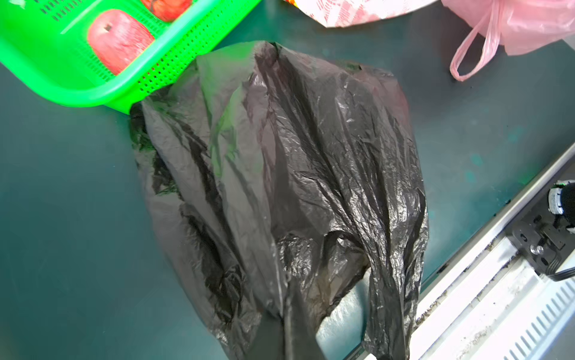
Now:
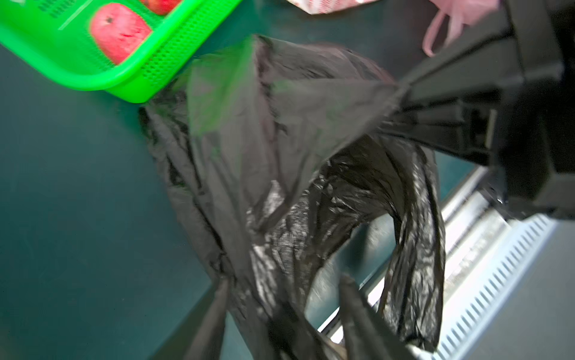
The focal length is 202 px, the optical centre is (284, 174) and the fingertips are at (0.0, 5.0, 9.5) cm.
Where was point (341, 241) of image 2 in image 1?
[351, 282]
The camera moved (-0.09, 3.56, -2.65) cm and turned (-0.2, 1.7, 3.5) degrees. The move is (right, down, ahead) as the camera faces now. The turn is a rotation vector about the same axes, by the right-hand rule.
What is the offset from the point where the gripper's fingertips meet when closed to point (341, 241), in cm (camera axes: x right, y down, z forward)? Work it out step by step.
In image 1: (351, 282)
Lens distortion: small
Corrected for the turn = (351, 282) rotated by (0.2, -1.7, -3.5) degrees = (351, 276)
Shift in y = 276 − 241 = 35 px
Pixels from centre = 276 − 174 = 102 px
Depth = (focal length × move down − pixels from centre × move ahead) / shift = (202 × 3.56 − 102 × (-2.65)) / 35 = (719.12 − (-270.3)) / 35 = 989.42 / 35 = 28.3 cm
Right of the camera ≈ 8.0 cm
Down from the camera ≈ 8.8 cm
From the fingertips = (right, down, depth) − fingertips = (8.0, 8.8, 28.3) − (0.0, 5.0, 9.5) = (8.0, 3.8, 18.8) cm
Would the fingertips close on that exact spot? no
